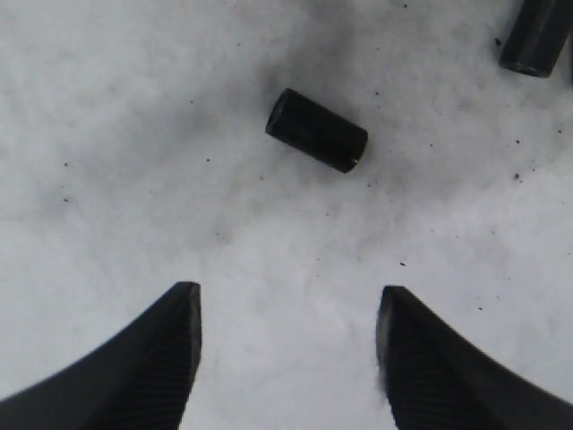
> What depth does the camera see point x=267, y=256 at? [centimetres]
17.8 cm.
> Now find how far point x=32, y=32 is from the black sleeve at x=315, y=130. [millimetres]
95 mm.
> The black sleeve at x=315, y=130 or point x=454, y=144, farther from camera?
Point x=454, y=144.
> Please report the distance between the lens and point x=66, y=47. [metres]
0.144 m.
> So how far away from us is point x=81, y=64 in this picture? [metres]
0.147 m.
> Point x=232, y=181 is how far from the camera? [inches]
6.5 in.
